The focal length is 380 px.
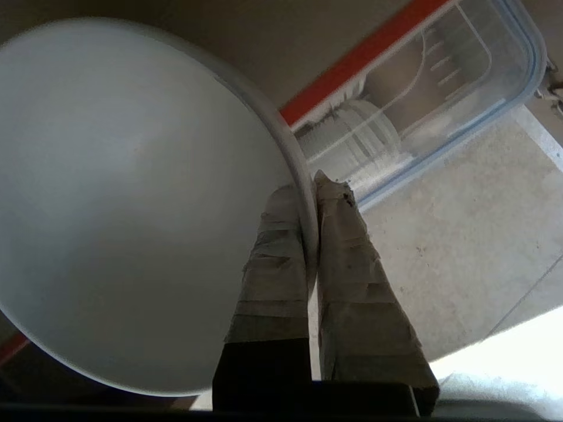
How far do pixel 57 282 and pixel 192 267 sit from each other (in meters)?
0.053

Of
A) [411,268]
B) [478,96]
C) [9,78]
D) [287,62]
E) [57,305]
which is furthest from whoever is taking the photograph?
[411,268]

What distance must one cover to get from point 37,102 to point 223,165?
2.73 inches

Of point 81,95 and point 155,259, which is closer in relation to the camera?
point 81,95

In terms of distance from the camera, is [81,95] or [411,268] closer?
[81,95]

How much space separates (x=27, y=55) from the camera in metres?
0.116

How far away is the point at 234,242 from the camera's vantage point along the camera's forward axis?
160 mm

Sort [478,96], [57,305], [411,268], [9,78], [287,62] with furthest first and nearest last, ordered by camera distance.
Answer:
[411,268], [478,96], [287,62], [57,305], [9,78]

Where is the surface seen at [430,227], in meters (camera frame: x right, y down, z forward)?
(0.257, 0.029, 0.655)

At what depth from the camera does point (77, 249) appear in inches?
6.10

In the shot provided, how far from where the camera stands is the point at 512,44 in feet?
0.985

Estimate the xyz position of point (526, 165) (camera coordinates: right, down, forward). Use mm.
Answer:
(384, -71, 592)

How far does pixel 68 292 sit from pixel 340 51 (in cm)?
15.2

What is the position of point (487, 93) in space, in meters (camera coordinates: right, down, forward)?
(0.171, -0.097, 0.314)

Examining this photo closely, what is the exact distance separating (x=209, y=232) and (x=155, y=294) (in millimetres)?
35

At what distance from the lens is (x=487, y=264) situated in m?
0.639

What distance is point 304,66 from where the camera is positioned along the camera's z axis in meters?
0.171

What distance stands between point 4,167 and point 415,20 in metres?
0.167

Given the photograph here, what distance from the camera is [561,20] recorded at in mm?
300

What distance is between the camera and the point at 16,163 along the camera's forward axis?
0.137 metres

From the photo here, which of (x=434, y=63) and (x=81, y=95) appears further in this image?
(x=434, y=63)

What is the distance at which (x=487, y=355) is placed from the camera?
0.671 metres

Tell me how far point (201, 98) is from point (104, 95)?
3.7 cm
